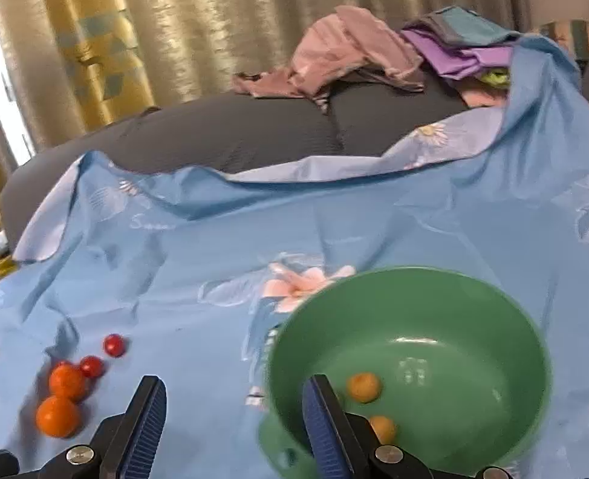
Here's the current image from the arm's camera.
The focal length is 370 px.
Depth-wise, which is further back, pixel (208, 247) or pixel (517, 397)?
pixel (208, 247)
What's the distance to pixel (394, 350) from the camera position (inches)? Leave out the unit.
12.7
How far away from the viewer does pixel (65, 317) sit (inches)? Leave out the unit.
16.2
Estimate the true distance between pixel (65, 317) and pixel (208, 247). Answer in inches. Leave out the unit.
9.5
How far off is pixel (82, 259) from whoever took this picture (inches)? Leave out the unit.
23.3
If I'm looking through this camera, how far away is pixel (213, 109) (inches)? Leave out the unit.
27.5
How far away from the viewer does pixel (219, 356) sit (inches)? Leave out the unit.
14.4
